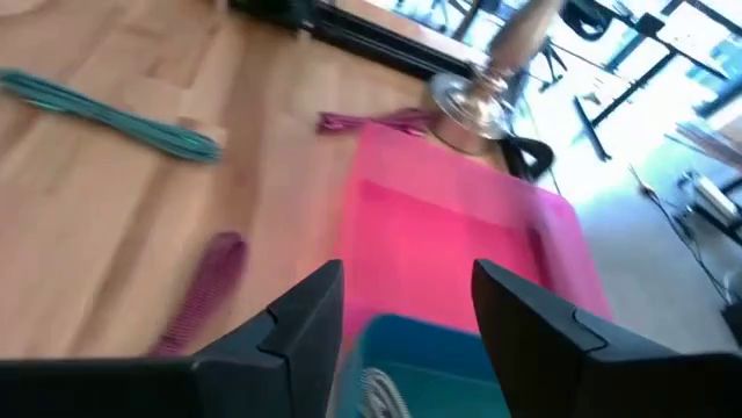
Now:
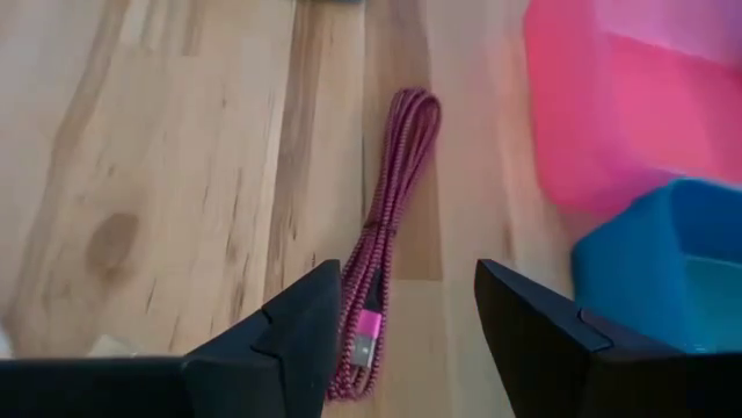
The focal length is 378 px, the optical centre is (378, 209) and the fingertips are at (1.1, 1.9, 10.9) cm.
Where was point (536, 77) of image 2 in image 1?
[338, 228]
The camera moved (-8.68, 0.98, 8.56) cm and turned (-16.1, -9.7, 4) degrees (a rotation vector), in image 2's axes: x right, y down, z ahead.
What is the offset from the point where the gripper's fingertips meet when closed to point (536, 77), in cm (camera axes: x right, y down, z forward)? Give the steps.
Same point in image 1: (338, 228)
Lens distortion: small
With the camera's turn undone = (338, 228) rotated by (16.1, 9.7, -4) degrees = (400, 121)
Parallax in x = 400 - 536 = -136 px
Pixels from centre = 400 - 378 = 22 px
Depth = (focal length * move right - pixels from centre * move ahead) / parallax = (378 * (-8.68) - 22 * 8.56) / (-136) = (-3281.04 - 188.32) / (-136) = -3469.36 / (-136) = 25.5 cm
Right of the camera = (x - centre x) * depth / focal length = (536 - 378) * 25.5 / 378 = 10.7 cm
Down from the camera = (y - centre y) * depth / focal length = (77 - 209) * 25.5 / 378 = -8.9 cm
From the fingertips = (right, down, depth) - fingertips = (10.7, -8.9, 25.5) - (1.1, 1.9, 10.9) = (9.6, -10.8, 14.6) cm
Between the fingers? no
